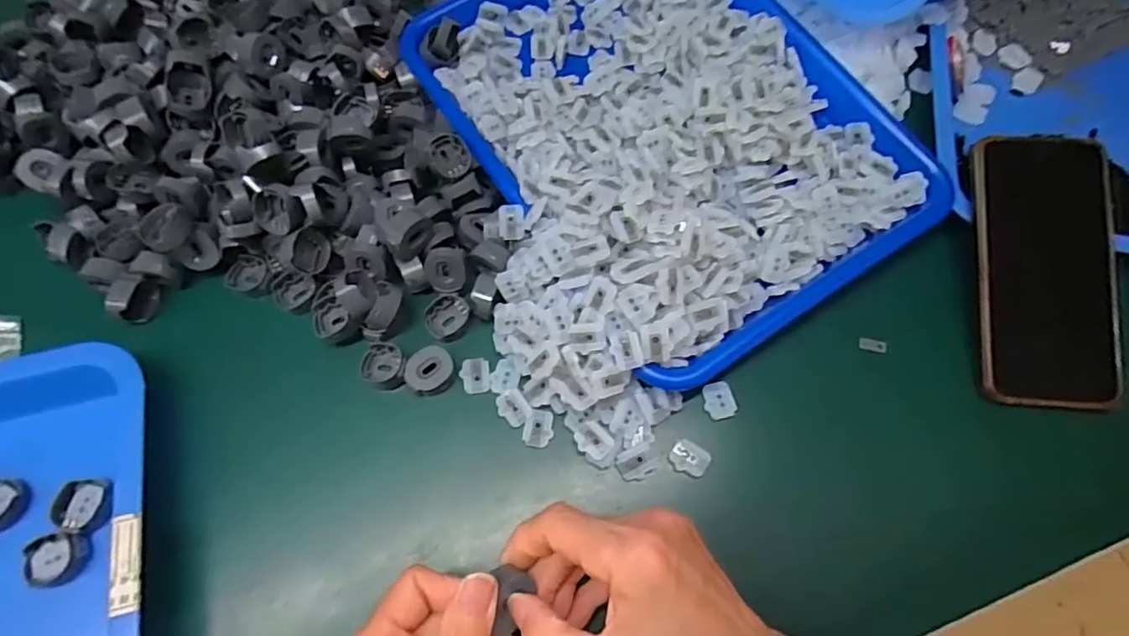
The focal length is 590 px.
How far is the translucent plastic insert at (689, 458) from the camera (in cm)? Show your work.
Endpoints: (671, 448), (707, 468)
Real size ≈ 2.4 cm
Size in the image = √((707 − 671)² + (468 − 448)²) = 41 px
Depth = focal length × real size / size in the image = 590 × 2.4 / 41 = 34.5 cm
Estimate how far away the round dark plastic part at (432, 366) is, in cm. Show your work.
Endpoints: (404, 369), (454, 369)
Real size ≈ 3.1 cm
Size in the image = 454 − 404 = 50 px
Depth = focal length × real size / size in the image = 590 × 3.1 / 50 = 36.6 cm
